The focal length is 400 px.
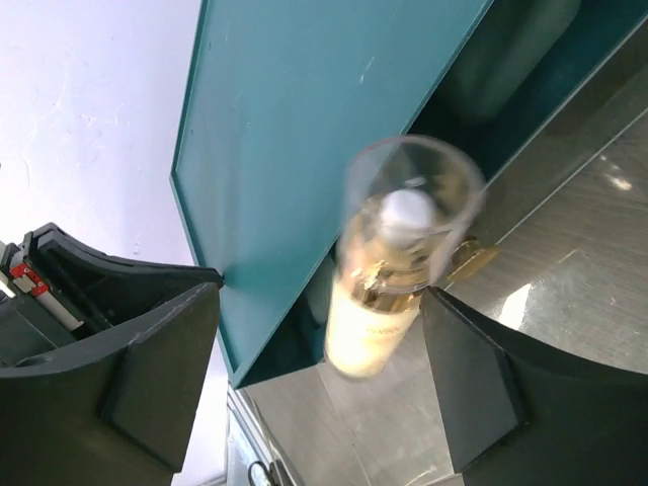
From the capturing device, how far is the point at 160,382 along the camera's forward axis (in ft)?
0.318

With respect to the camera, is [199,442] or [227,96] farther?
[199,442]

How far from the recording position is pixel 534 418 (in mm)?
68

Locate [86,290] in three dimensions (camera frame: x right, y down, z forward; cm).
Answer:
(-14.7, 2.9, 24.1)

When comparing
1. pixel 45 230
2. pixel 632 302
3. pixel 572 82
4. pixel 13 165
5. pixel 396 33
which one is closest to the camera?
pixel 396 33

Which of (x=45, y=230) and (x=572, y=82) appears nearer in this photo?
(x=572, y=82)

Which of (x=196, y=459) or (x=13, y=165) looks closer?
(x=13, y=165)

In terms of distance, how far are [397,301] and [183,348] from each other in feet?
0.249

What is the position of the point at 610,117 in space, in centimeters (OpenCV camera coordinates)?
(15.8, -6.9, 21.8)

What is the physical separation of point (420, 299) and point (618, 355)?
0.523 ft

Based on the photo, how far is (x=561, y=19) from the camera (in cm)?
15.2

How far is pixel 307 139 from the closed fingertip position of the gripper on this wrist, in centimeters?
7.7

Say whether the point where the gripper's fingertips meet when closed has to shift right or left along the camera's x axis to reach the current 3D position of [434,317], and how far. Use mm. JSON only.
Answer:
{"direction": "right", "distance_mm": 39}

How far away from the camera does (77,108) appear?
507mm

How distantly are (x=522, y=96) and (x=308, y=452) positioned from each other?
537 mm

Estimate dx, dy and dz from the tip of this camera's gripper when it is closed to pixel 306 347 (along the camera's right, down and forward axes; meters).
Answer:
(-0.014, 0.075, 0.203)

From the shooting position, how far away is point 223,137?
0.923 feet

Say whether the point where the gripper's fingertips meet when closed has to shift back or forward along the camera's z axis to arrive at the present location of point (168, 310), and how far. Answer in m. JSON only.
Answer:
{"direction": "back", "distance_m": 0.040}

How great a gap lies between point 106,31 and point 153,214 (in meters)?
0.250

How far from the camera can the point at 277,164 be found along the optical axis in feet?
0.707

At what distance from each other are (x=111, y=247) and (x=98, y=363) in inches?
23.39

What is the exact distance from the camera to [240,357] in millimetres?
294

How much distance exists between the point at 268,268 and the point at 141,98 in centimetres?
43.0

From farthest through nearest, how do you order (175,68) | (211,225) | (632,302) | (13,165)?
(175,68)
(13,165)
(211,225)
(632,302)

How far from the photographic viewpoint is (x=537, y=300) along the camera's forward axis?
0.864ft

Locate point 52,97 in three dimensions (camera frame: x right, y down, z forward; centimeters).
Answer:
(-34.1, -18.1, 48.9)

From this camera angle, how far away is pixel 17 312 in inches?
8.30
